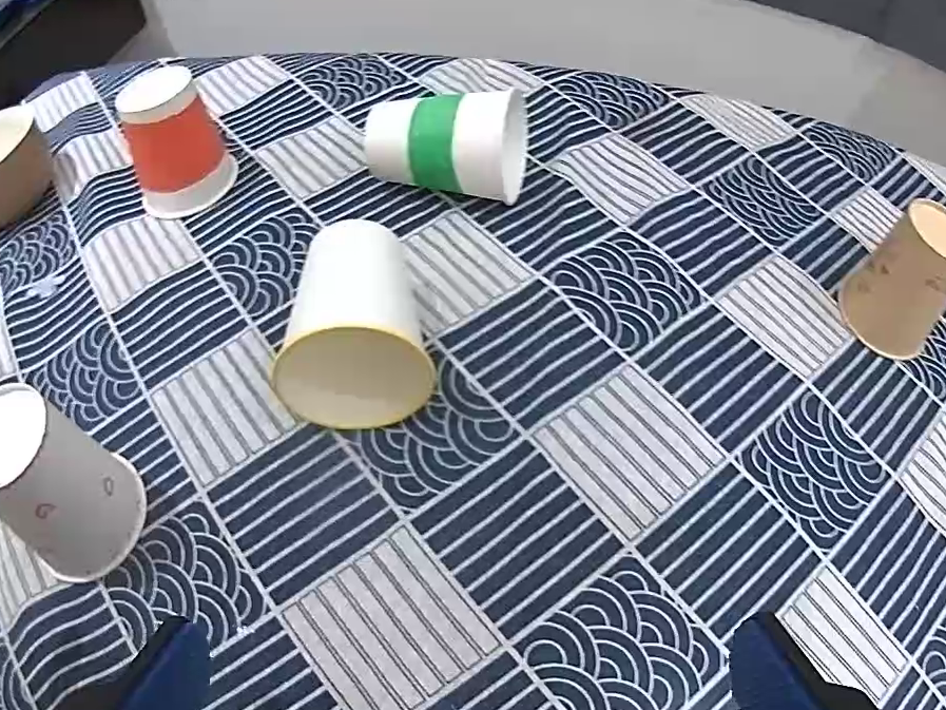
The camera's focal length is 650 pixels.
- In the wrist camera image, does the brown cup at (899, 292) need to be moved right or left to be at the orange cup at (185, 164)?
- Left
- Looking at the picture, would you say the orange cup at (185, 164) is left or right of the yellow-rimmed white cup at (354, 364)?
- Left
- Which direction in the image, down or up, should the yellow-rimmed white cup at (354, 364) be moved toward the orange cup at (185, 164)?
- Up
